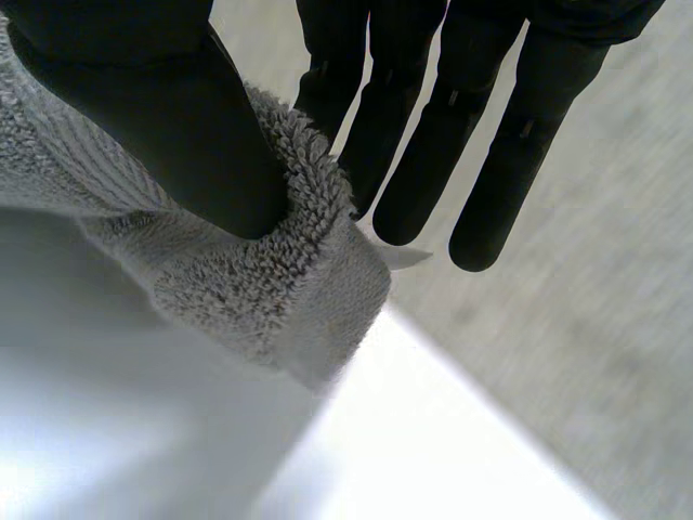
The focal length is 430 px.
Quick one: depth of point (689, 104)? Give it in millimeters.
475 millimeters

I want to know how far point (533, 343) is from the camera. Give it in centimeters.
56.8 centimeters

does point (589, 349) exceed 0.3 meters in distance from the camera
Yep

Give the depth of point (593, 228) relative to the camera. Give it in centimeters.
52.8 centimeters

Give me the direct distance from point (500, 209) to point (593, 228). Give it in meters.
0.483 meters

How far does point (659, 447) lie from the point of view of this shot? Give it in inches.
20.2 inches

